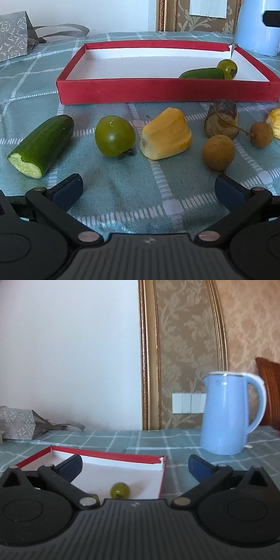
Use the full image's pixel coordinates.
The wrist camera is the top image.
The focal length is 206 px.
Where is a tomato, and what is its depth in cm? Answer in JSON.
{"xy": [115, 135], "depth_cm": 16.3}
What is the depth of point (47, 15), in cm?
62.0
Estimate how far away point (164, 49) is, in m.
0.388
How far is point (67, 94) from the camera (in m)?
0.231
